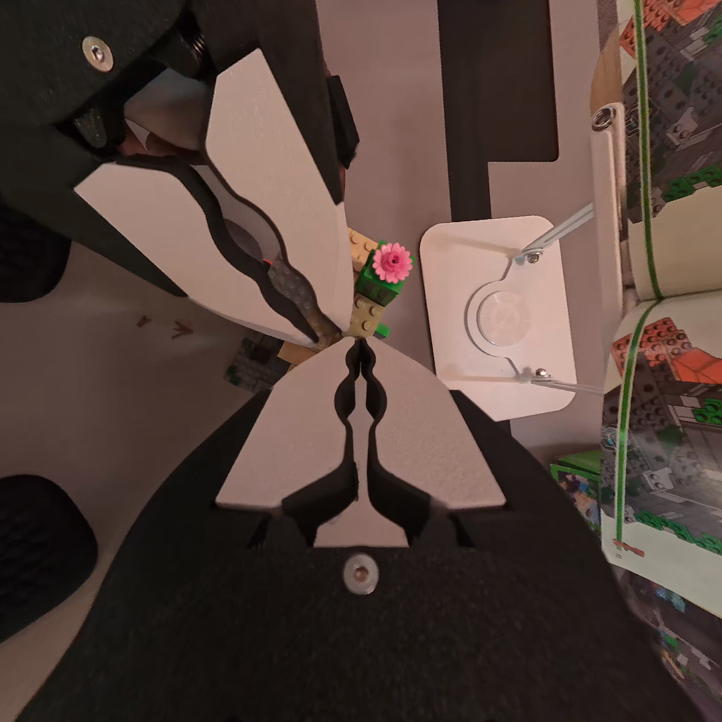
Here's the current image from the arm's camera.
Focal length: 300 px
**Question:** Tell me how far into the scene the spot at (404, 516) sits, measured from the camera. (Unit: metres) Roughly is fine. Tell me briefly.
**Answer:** Close to 0.07m.

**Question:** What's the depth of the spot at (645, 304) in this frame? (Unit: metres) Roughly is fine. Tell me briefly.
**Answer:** Around 0.17m.

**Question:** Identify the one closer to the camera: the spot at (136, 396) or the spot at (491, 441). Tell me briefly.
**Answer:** Closer: the spot at (491, 441)

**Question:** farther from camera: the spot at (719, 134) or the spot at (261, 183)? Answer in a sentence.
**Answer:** I think the spot at (719, 134).

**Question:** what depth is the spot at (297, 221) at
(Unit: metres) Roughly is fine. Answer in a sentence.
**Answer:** Its depth is about 0.10m.

